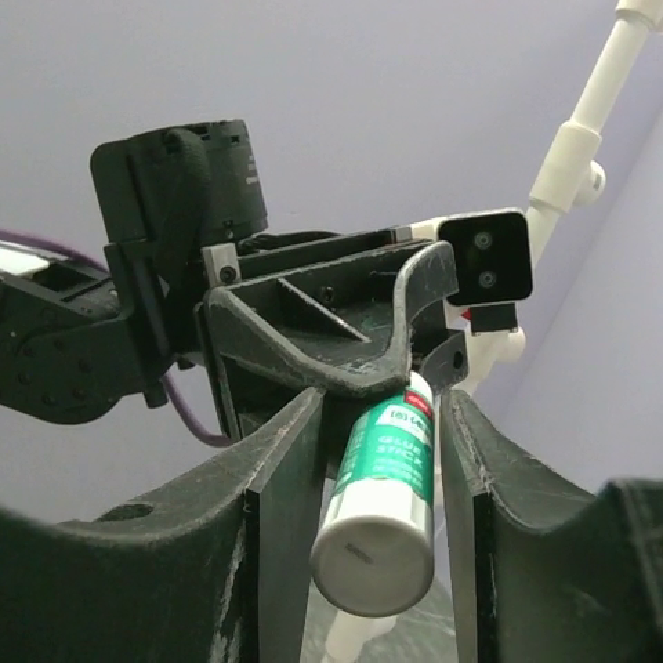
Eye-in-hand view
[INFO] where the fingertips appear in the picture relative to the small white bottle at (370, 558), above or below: above
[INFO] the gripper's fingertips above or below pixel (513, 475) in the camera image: above
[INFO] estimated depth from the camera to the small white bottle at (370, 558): 4 inches
